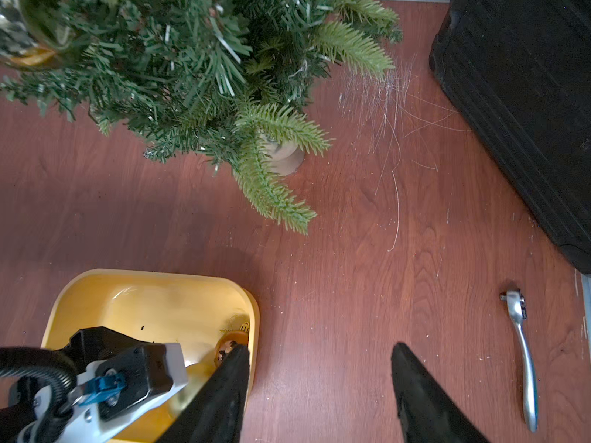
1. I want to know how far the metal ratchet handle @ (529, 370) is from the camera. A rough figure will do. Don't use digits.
thirty centimetres
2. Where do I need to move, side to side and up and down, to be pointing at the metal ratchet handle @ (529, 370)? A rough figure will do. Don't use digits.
right by twenty-five centimetres, down by twenty centimetres
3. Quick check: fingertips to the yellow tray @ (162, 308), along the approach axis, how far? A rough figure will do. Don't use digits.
nineteen centimetres
